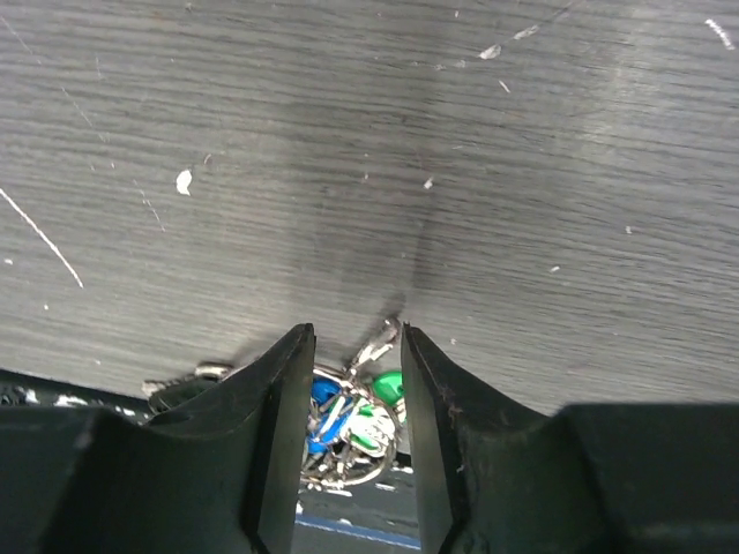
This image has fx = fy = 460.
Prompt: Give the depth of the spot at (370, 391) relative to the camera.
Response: ~7.3 inches

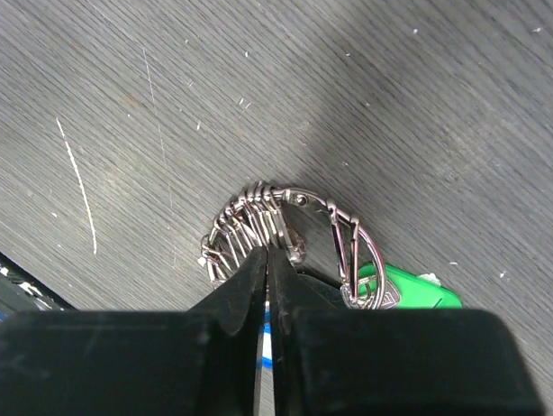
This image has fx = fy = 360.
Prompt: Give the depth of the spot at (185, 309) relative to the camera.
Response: ~8.1 inches

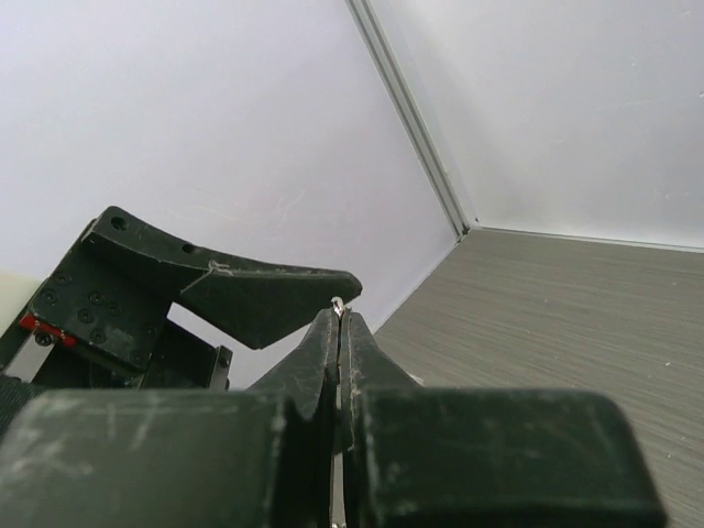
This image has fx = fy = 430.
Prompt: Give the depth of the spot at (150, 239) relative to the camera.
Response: ~7.6 inches

